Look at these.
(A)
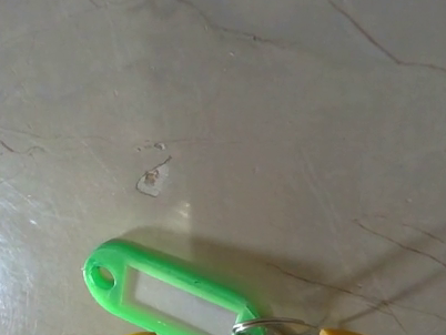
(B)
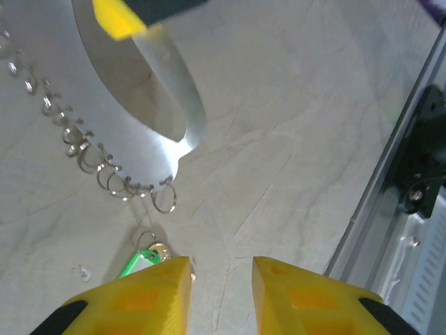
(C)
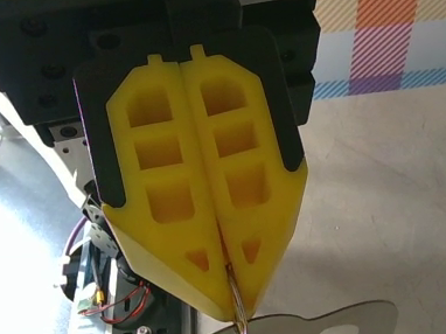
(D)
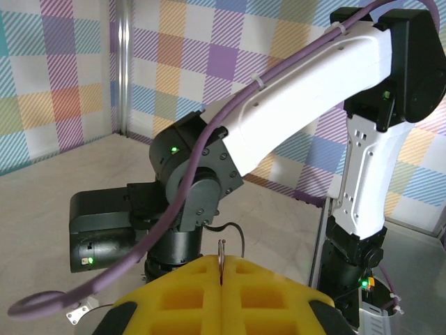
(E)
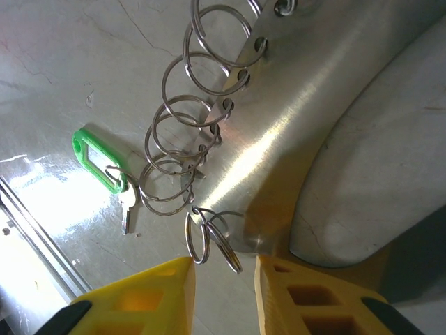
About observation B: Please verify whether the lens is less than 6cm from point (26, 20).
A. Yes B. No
B. No
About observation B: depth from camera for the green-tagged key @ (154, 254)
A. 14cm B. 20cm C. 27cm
B. 20cm
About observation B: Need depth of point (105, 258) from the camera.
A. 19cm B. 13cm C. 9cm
A. 19cm
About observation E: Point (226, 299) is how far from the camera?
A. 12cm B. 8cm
A. 12cm
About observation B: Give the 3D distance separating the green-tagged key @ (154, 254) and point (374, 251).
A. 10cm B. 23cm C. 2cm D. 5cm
B. 23cm
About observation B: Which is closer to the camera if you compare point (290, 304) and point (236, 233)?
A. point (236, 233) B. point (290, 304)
B. point (290, 304)
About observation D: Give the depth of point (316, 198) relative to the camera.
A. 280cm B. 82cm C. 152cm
B. 82cm
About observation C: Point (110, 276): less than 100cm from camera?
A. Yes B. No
A. Yes
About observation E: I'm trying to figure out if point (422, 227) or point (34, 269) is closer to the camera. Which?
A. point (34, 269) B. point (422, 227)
B. point (422, 227)
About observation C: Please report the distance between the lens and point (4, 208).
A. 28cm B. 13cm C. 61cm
C. 61cm
